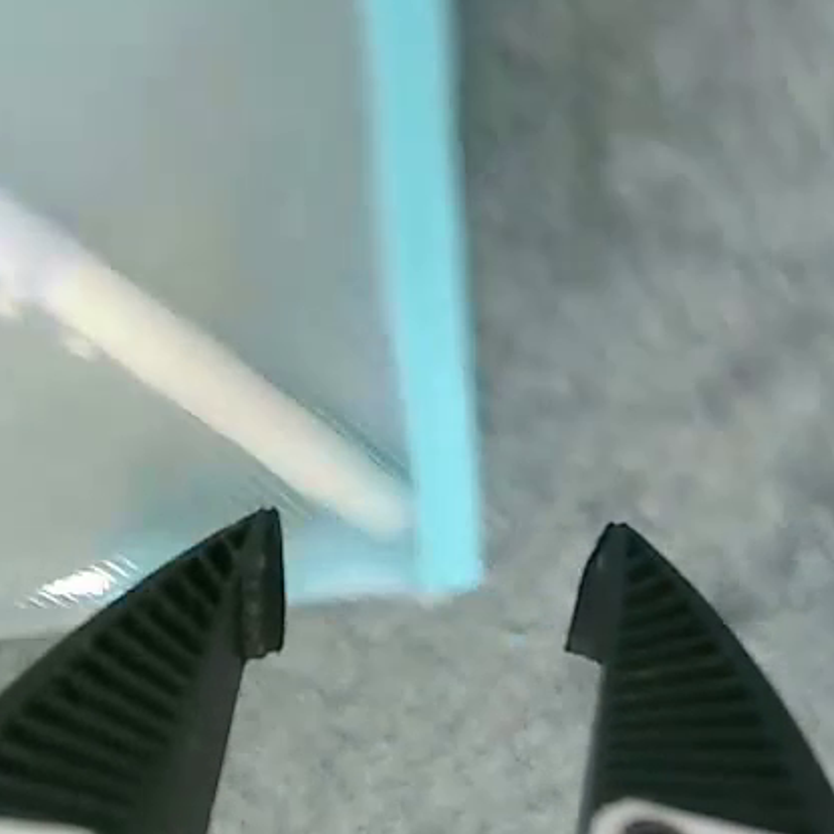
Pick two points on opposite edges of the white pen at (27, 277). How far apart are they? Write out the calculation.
Actual size: about 1.7 cm
Endpoints: (1, 314), (61, 231)
Size in the image = sqrt((61 - 1)^2 + (314 - 231)^2) = 102 px
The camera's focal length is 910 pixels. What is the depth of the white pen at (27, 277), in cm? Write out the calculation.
Distance from the camera = focal length * actual size / size in the image = 910 * 1.7 / 102 = 15.2 cm
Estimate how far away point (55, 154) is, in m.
0.144
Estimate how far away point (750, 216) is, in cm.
15.2
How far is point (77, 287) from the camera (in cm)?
15.0
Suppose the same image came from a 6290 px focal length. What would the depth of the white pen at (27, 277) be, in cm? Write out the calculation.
Distance from the camera = focal length * actual size / size in the image = 6290 * 1.7 / 102 = 104.8 cm
